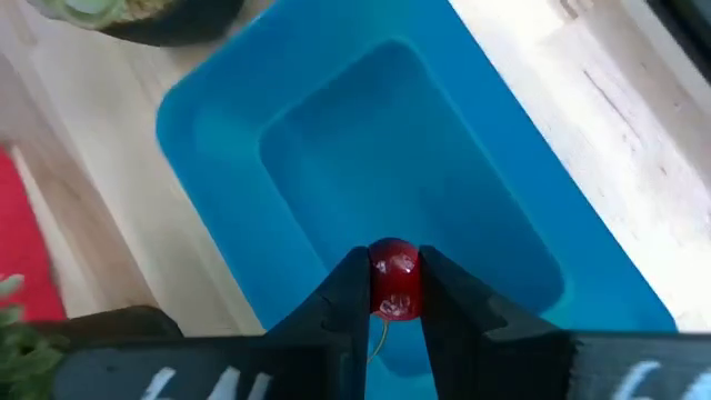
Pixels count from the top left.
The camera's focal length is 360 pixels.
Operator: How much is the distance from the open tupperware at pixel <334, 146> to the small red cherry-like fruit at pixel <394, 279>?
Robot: Around 4.8 inches, point to point.
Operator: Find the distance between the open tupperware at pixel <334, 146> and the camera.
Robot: Approximately 8.0 inches.
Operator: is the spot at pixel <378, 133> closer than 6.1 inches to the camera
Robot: no
